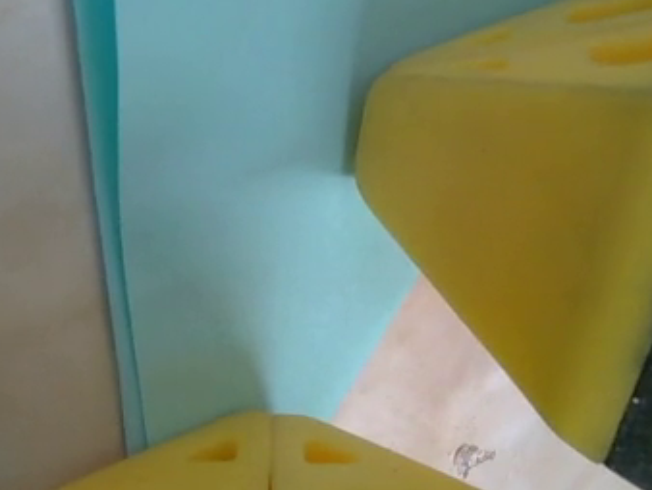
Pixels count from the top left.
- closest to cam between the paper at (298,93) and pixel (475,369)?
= paper at (298,93)
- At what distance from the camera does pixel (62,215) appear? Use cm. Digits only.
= 7
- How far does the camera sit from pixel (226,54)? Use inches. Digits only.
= 3
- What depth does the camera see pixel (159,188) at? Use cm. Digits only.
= 7
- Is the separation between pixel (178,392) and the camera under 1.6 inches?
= No
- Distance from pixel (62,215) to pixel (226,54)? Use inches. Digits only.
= 1
